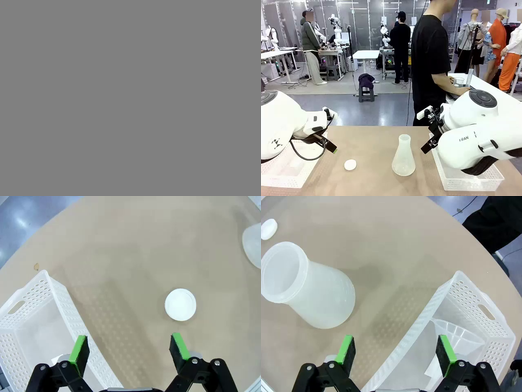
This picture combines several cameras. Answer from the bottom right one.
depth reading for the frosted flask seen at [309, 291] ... 110 mm
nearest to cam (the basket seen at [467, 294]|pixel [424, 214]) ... the basket seen at [467, 294]
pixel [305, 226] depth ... 257 mm
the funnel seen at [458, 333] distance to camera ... 286 mm
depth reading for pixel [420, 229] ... 302 mm
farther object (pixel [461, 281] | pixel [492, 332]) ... pixel [492, 332]
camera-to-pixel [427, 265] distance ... 293 mm
